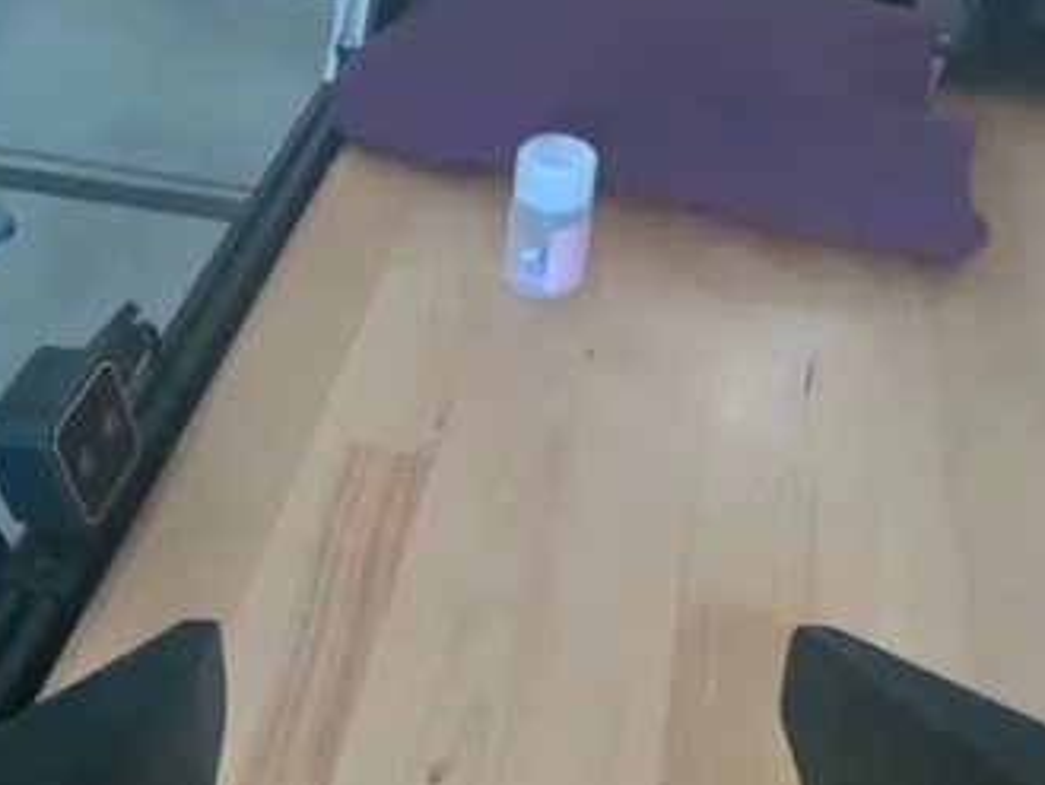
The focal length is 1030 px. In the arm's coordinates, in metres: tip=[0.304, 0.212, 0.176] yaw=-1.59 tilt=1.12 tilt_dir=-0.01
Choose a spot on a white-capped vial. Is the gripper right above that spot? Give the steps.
White-capped vial: pixel (551, 211)
Where the gripper would land: below the image
Gap right in the image ≈ 0.041 m
Gap up in the image ≈ 0.310 m
Image right, in the arm's axes = (cos(yaw), sin(yaw)) = (cos(-1.59), sin(-1.59)) = (-0.019, -1.000)
Image up, in the arm's axes = (-sin(yaw), cos(yaw)) = (1.000, -0.019)
Move = gap right × image right + gap up × image up = 0.041 × (-0.019, -1.000) + 0.310 × (1.000, -0.019) = (0.309, -0.047) m
Goal = tip + move = (0.304, 0.212) + (0.309, -0.047) = (0.613, 0.165) m
Length of the move = √(0.309² + (-0.047)²) = 0.313 m
Lined up (within 0.02 m)? 0.313 ≥ 0.02, so no
